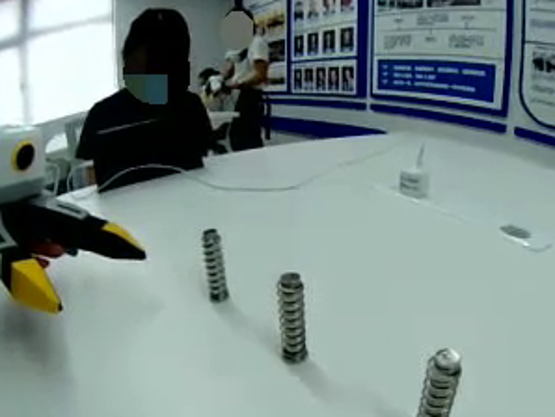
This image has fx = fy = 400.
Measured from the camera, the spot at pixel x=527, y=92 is 183.9 centimeters away.
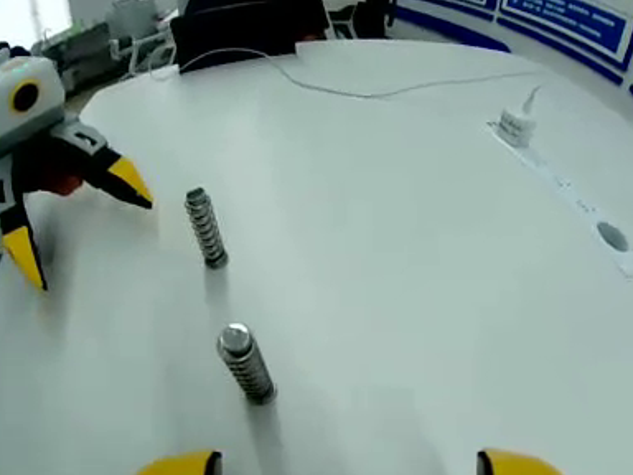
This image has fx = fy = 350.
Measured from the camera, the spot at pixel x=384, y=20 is 207.9 centimeters away.
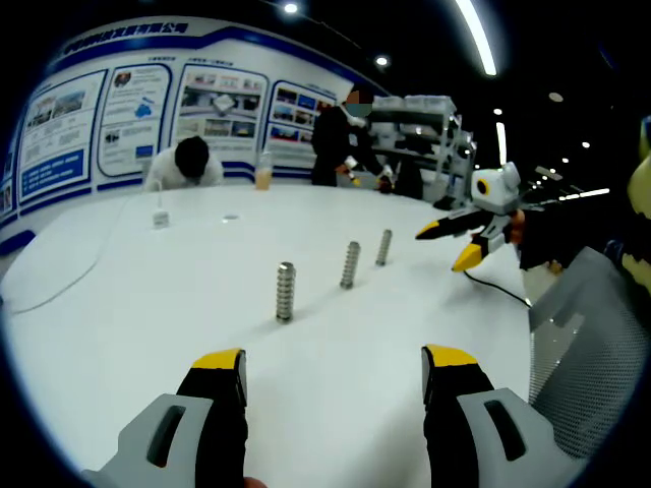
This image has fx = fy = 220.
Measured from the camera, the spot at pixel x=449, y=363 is 8.2 centimeters away.
